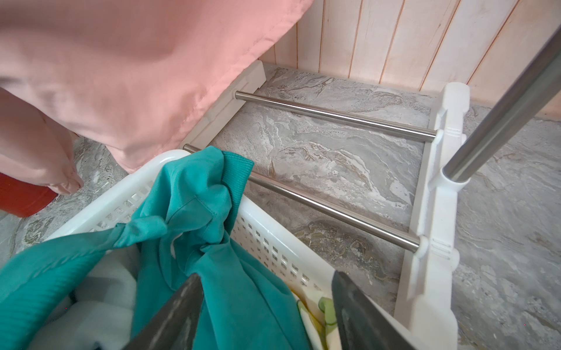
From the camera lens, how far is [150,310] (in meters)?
0.13

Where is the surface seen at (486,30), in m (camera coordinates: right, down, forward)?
(0.329, -0.200, 0.295)

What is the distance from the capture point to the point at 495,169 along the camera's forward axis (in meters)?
0.26

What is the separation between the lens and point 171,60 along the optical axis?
0.754ft

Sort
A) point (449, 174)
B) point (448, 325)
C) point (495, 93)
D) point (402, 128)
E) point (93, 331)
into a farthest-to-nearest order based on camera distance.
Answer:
point (495, 93)
point (402, 128)
point (449, 174)
point (448, 325)
point (93, 331)

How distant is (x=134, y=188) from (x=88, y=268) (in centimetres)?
13.8

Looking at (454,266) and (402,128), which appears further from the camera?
(402,128)

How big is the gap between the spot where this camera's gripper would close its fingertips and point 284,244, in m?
0.06

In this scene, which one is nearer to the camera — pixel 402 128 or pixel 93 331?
pixel 93 331

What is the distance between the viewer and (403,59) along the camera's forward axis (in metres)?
0.37

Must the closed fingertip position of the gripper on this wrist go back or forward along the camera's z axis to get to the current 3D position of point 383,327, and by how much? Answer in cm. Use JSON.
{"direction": "back", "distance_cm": 3.4}

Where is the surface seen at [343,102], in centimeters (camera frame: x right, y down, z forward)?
(14.5, -12.8, 38.4)

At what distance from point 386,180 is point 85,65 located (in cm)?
36.9

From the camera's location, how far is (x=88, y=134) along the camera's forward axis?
216mm

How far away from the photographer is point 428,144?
276 mm

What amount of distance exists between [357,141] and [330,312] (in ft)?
0.86

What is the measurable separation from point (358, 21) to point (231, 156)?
1.278ft

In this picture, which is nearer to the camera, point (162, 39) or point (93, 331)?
point (93, 331)

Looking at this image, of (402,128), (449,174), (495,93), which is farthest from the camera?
(495,93)

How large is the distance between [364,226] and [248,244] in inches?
5.13

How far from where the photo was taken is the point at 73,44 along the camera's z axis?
0.17 metres

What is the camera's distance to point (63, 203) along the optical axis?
369 millimetres

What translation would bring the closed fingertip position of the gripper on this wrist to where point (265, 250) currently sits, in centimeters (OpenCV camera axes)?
(-0.4, 1.5, 8.2)

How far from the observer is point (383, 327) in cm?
6.1

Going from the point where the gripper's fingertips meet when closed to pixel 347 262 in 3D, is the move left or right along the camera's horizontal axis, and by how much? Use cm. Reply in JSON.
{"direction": "right", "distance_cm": 9.2}

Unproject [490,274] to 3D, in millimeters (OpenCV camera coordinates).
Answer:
(229, 98, 202)

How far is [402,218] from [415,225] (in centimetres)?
2.9
